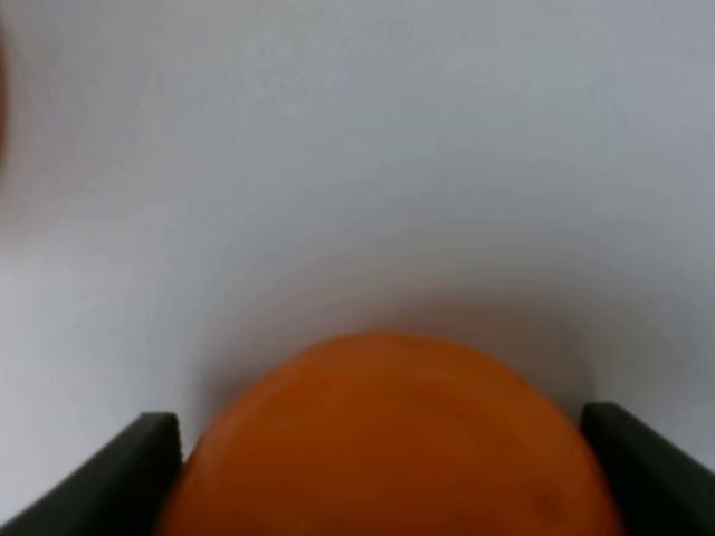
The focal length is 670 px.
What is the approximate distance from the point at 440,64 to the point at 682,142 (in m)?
0.043

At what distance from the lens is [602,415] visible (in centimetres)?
12.0

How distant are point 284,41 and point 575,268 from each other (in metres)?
0.065

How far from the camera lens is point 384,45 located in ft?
0.372

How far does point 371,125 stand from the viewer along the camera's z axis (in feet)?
0.384

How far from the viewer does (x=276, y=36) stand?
0.374ft

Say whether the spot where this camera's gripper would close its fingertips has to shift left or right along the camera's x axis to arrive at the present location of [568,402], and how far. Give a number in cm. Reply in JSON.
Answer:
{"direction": "right", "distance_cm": 3.6}

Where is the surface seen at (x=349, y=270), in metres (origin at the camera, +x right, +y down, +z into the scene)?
(-0.001, 0.000, 0.124)

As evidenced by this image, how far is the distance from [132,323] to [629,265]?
9.3 centimetres

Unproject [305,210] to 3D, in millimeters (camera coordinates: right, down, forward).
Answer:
(-9, -11, 122)

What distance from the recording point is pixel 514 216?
0.120m

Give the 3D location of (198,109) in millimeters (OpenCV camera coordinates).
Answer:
(-27, -28, 118)

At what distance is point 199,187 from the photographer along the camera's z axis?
0.122 m

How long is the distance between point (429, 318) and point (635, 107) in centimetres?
5.0

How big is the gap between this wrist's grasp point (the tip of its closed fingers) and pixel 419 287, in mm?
29

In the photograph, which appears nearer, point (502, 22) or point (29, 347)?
point (502, 22)

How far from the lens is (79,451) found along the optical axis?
102mm

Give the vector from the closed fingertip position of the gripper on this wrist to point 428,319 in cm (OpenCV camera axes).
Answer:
(0.9, -2.2, 0.6)

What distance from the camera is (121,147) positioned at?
121 millimetres

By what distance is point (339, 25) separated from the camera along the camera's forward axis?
113 millimetres

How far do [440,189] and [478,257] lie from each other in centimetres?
1.4

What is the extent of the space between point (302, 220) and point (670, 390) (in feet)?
0.246
